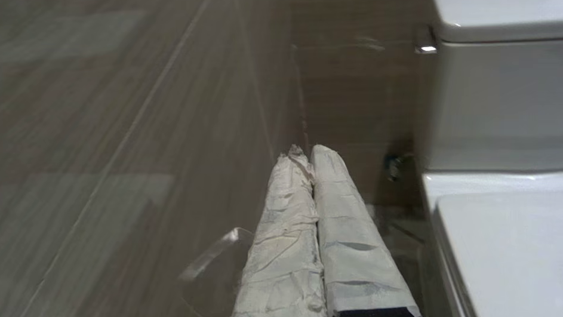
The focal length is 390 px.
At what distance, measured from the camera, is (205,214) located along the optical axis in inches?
15.76

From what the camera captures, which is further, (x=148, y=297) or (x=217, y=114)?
(x=217, y=114)

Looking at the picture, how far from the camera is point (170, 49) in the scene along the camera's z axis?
13.52 inches

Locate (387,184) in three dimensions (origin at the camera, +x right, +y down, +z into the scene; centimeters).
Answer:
(32.9, 8.3, 122.1)

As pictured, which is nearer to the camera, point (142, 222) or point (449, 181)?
point (142, 222)

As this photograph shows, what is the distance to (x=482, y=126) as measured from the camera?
681 mm

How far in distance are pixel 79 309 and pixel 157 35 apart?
0.217m

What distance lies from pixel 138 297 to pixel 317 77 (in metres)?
0.781

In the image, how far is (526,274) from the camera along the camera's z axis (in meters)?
0.589

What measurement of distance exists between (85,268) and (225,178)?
0.244 meters

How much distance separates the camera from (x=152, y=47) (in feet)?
1.032

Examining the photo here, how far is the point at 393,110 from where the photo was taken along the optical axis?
1019mm

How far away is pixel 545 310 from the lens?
0.548m

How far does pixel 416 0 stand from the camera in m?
0.816

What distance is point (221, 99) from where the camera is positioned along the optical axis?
18.07 inches

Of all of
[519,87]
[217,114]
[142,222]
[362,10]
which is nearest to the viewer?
[142,222]

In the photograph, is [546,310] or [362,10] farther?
[362,10]

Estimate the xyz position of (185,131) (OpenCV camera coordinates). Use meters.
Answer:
(-0.090, -0.025, 0.362)

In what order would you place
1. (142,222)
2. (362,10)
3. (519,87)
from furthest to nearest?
(362,10)
(519,87)
(142,222)

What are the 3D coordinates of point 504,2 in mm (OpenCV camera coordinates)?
(317, -223, 577)

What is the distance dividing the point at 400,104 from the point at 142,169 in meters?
0.830

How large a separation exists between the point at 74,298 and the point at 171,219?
120 mm

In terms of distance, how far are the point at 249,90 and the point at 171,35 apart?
0.748 ft
